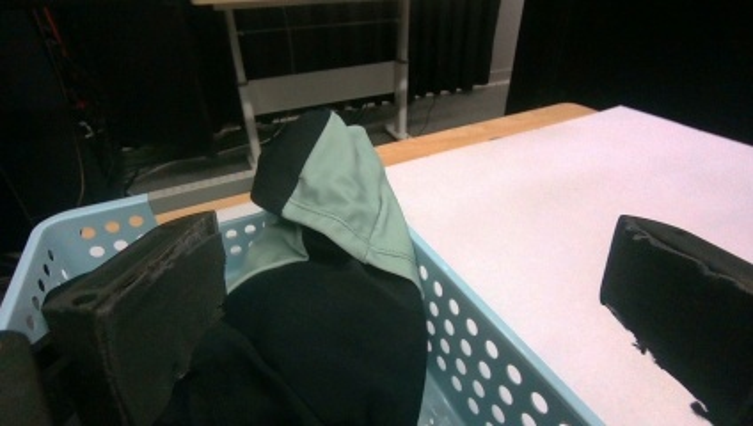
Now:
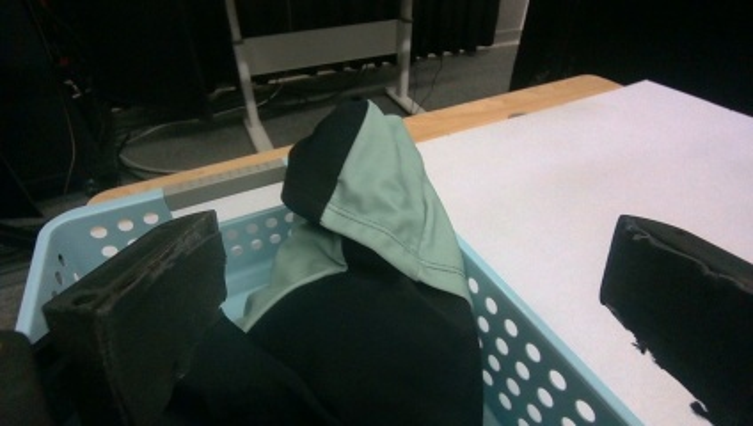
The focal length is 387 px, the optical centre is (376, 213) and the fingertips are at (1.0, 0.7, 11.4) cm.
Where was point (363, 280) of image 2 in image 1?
[320, 266]
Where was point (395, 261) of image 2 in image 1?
[345, 245]
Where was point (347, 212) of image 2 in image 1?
[305, 204]
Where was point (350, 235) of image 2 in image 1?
[306, 223]
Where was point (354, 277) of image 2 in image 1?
[313, 264]
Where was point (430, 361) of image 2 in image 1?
[374, 332]
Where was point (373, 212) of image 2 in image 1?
[328, 203]
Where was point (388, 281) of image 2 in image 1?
[343, 267]
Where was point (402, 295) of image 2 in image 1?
[354, 278]
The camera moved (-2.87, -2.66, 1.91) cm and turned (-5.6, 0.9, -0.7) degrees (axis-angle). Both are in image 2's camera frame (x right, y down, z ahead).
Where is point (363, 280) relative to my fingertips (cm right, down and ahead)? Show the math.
Same point in image 1: (320, 266)
Lens distortion: small
Corrected for the turn = (320, 266) rotated by (5.6, -0.9, 0.7) degrees = (314, 227)
Disparity in y = 227 - 280 = -53 px
Pixels from centre = 227 - 213 = 14 px
Depth = (focal length · move down - pixels from centre · move ahead) / disparity = (387 · (-2.66) - 14 · 1.91) / (-53) = (-1029.42 - 26.74) / (-53) = -1056.16 / (-53) = 19.9 cm
Right of the camera = (x - centre x) · depth / focal length = (363 - 376) · 19.9 / 387 = -0.7 cm
Down from the camera = (y - centre y) · depth / focal length = (280 - 213) · 19.9 / 387 = 3.4 cm
From the fingertips = (right, down, depth) - fingertips = (-0.7, 3.4, 19.9) - (1.0, 0.7, 11.4) = (-1.7, 2.7, 8.5) cm
Between the fingers? no
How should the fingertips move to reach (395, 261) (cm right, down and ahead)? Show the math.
Same point in image 1: (345, 245)
Lens distortion: small
Corrected for the turn = (345, 245) rotated by (5.6, -0.9, 0.7) degrees = (339, 207)
Disparity in x = 339 - 395 = -56 px
Pixels from centre = 339 - 376 = -37 px
Depth = (focal length · move right - pixels from centre · move ahead) / disparity = (387 · (-2.87) - (-37) · 1.91) / (-56) = (-1110.69 - (-70.67)) / (-56) = -1040.02 / (-56) = 18.6 cm
Right of the camera = (x - centre x) · depth / focal length = (395 - 376) · 18.6 / 387 = 0.9 cm
Down from the camera = (y - centre y) · depth / focal length = (261 - 213) · 18.6 / 387 = 2.3 cm
From the fingertips = (right, down, depth) - fingertips = (0.9, 2.3, 18.6) - (1.0, 0.7, 11.4) = (-0.1, 1.6, 7.2) cm
Between the fingers? no
